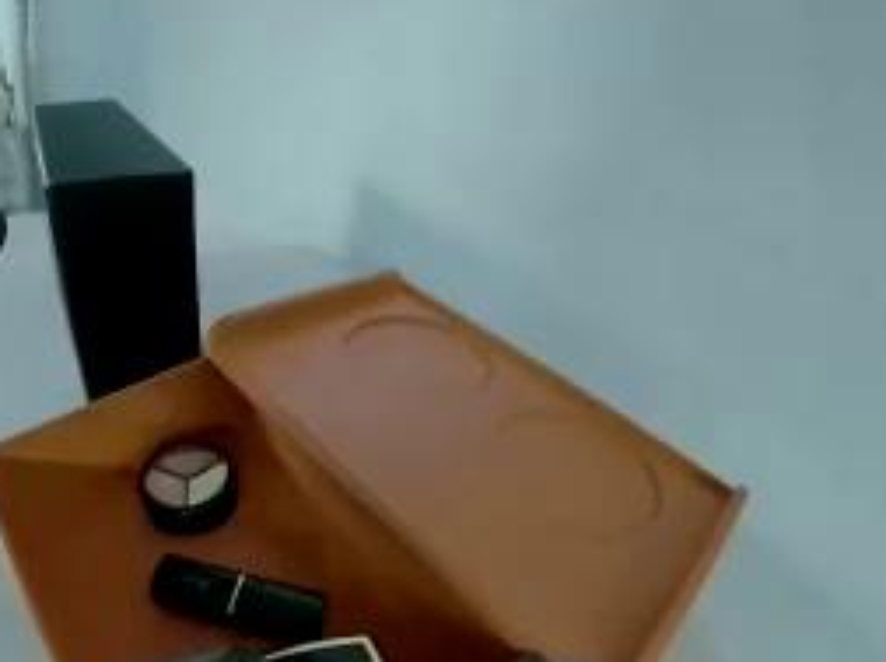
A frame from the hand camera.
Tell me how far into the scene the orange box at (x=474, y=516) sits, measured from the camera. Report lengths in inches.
8.0 in, roughly.
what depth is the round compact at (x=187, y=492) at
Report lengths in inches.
The round compact at (x=187, y=492) sits about 9.7 in away.
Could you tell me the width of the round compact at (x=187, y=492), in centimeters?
Best guess: 4.8 cm.
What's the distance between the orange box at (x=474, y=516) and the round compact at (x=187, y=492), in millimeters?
About 138 mm apart.
